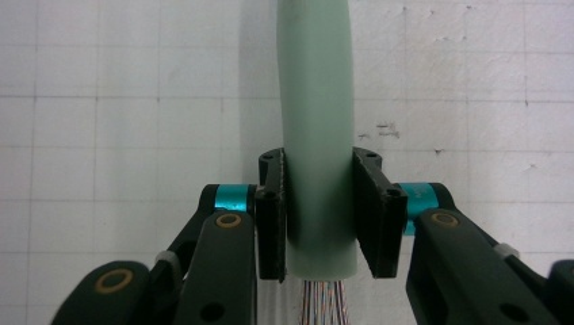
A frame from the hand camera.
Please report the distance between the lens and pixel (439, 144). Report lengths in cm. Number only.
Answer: 11.4
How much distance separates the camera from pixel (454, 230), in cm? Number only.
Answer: 6.1
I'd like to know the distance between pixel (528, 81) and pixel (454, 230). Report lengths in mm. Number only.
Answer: 93
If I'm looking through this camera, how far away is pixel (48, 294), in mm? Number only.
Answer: 111
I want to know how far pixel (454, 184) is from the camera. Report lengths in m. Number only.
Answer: 0.113
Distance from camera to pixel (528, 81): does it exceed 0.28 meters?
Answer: no
